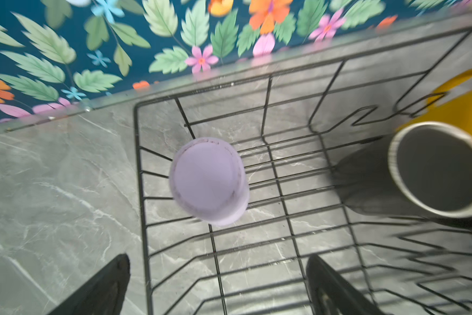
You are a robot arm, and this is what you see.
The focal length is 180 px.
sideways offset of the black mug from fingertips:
Right 18 centimetres.
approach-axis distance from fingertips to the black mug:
7 centimetres.
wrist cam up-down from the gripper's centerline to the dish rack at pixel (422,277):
Down 15 centimetres.
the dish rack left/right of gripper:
Right.
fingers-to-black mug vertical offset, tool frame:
Up 1 centimetre.
